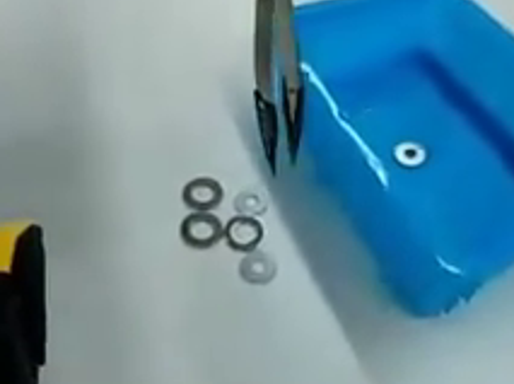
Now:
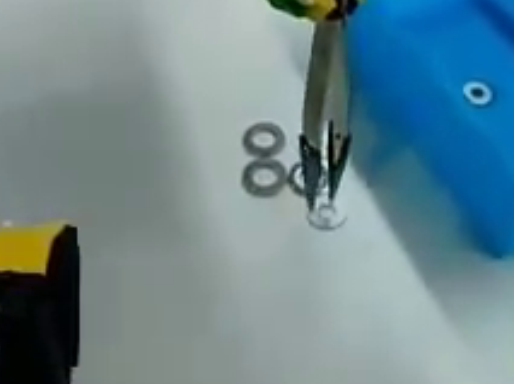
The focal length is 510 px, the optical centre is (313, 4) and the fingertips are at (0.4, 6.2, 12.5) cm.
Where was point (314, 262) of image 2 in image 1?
[248, 314]
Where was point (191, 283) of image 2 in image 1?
[133, 328]
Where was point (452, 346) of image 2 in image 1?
out of view
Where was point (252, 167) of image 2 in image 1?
[190, 220]
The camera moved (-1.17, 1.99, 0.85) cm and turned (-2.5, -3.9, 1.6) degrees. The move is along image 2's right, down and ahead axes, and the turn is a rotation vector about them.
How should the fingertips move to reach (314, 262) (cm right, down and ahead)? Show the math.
Match in image 1: (248, 314)
Lens distortion: too large to triangulate
Depth ≈ 17.4 cm
Right of the camera ≈ 0.1 cm
Down from the camera ≈ 9.6 cm
From the fingertips = (right, down, depth) − fingertips = (0.1, 9.6, 17.4) − (0.4, 6.2, 12.5) = (-0.3, 3.4, 4.9) cm
Between the fingers? no
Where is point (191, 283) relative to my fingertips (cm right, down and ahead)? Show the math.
Match in image 1: (133, 328)
Lens distortion: too large to triangulate
Depth ≈ 16.5 cm
Right of the camera ≈ -4.5 cm
Down from the camera ≈ 10.3 cm
From the fingertips = (right, down, depth) − fingertips = (-4.5, 10.3, 16.5) − (0.4, 6.2, 12.5) = (-4.9, 4.1, 4.0) cm
Between the fingers? no
